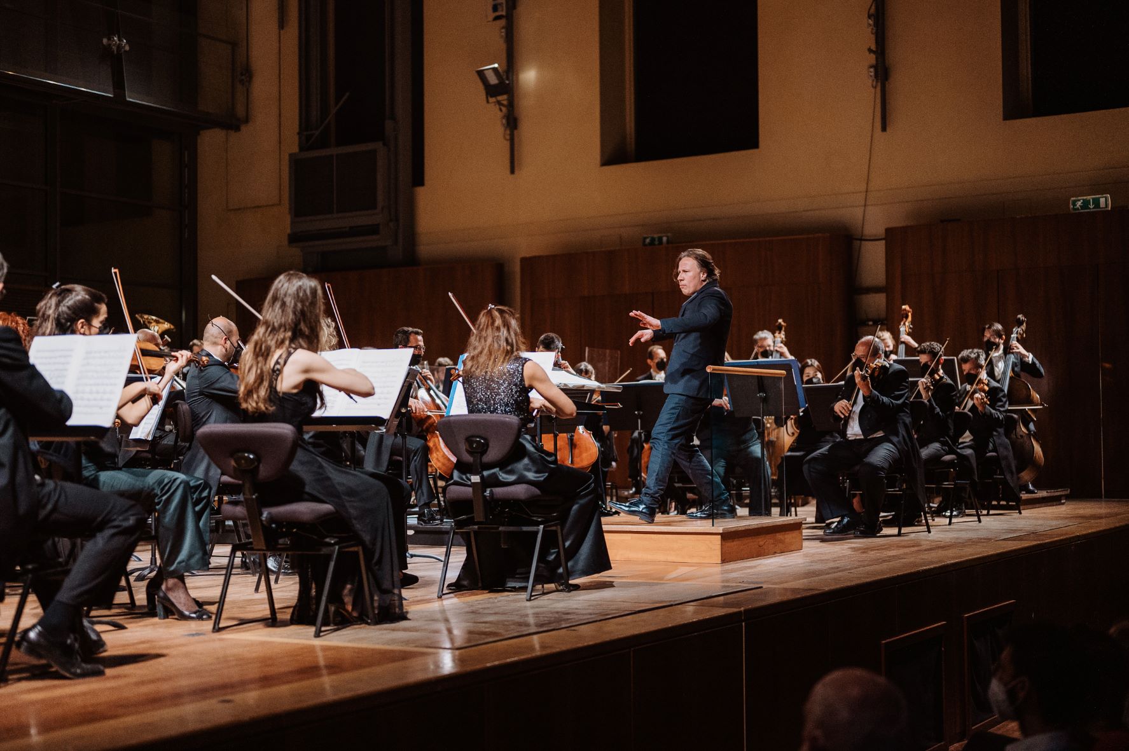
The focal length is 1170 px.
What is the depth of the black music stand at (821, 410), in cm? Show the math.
Edge pixels: (823, 383), (824, 431)
True span ≈ 28.2 cm
Span in pixels = √((824 − 823)² + (431 − 383)²) = 48 px
Distance from the camera = focal length × true span ÷ span in pixels = 1170 × 28.2 ÷ 48 = 687.4 cm
